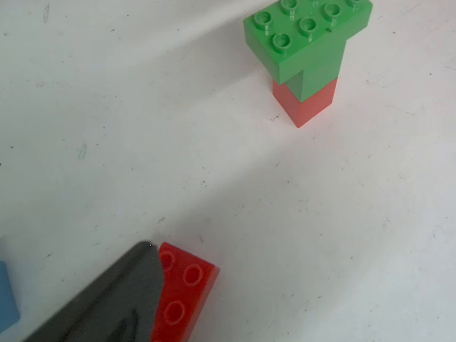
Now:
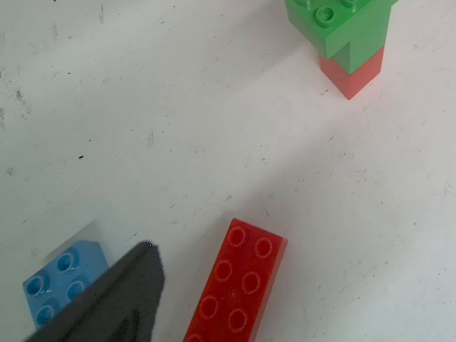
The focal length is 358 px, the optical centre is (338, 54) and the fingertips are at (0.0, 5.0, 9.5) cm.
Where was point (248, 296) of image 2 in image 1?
[169, 327]
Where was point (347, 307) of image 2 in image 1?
out of view
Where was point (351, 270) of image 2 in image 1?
[283, 303]
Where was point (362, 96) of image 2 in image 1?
[312, 125]
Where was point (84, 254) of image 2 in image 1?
out of view
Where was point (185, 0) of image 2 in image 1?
[140, 10]
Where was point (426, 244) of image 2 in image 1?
[360, 279]
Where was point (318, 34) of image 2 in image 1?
[273, 58]
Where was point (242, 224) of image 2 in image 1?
[173, 249]
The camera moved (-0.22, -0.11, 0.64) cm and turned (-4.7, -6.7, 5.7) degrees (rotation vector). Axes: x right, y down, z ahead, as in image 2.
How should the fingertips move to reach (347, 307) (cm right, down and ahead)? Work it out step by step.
In image 1: out of view, so can't triangulate
Depth by eye ≈ 19.9 cm
Right of the camera ≈ 0.5 cm
Down from the camera ≈ 13.2 cm
From the fingertips = (right, down, depth) − fingertips = (0.5, 13.2, 19.9) − (0.0, 5.0, 9.5) = (0.5, 8.2, 10.4) cm
Would the fingertips close on that exact spot? no
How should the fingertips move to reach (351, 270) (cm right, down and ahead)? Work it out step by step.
In image 1: (283, 303)
Lens distortion: small
With the camera's turn undone = (283, 303) rotated by (4.7, 6.7, -5.7) degrees = (349, 262)
Shift in y = 262 − 270 = -8 px, too small to triangulate
Depth by eye ≈ 20.7 cm
Right of the camera ≈ 0.8 cm
Down from the camera ≈ 11.7 cm
From the fingertips = (right, down, depth) − fingertips = (0.8, 11.7, 20.7) − (0.0, 5.0, 9.5) = (0.8, 6.7, 11.2) cm
Would the fingertips close on that exact spot? no
